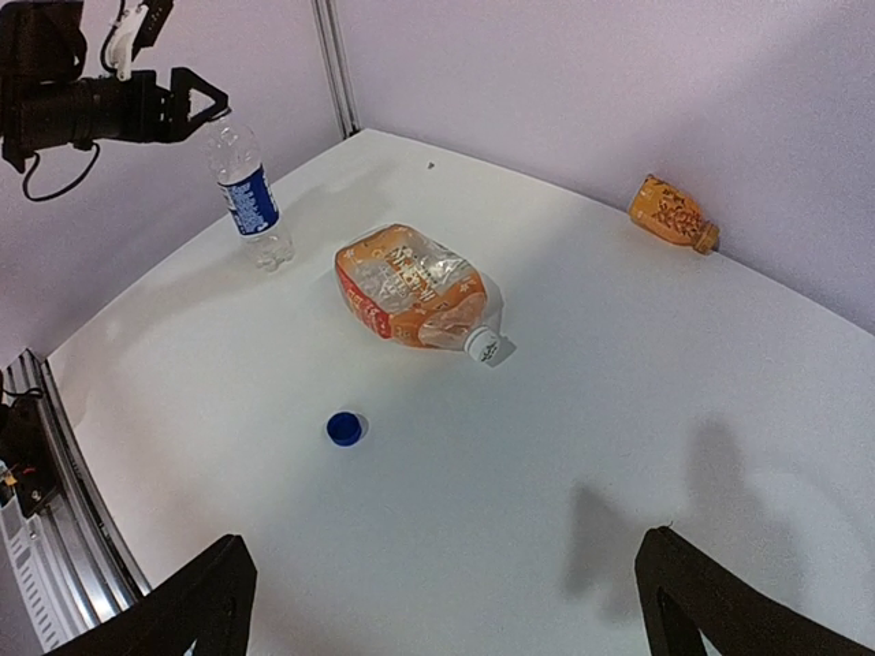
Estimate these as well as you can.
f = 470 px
If I widen the canvas only on the side opposite where the dark blue cap at column 345, row 427 lies relative to the gripper, do I extend the right or left edge?
a: left
b: right
Answer: b: right
Which side of the gripper, from the camera's view, would a correct description put the white cap at column 484, row 342 on, right or left?
a: left
b: right
Answer: b: right
If you push the white cap at column 484, row 342 sideways from its right side, as seen from the camera, does it move toward the gripper or away from the gripper?
a: toward the gripper
b: away from the gripper
Answer: a: toward the gripper
